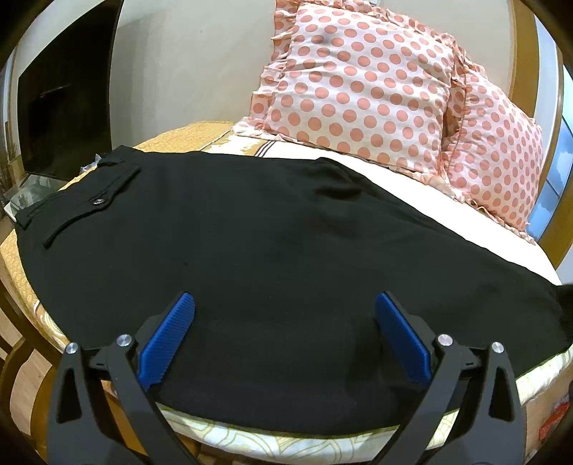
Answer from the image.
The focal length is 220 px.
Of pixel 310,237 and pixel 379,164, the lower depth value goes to pixel 310,237.
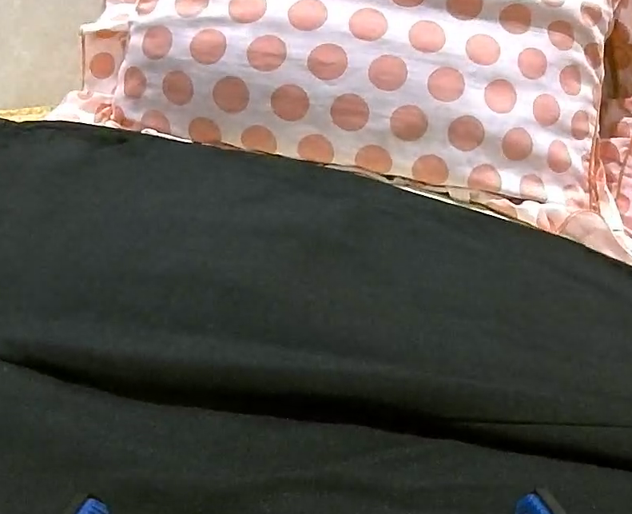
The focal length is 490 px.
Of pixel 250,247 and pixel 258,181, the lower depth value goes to pixel 250,247.
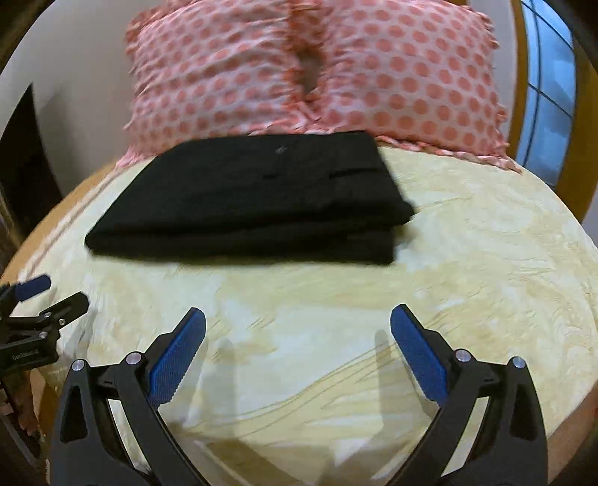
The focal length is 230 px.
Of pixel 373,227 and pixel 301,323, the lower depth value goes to pixel 301,323.
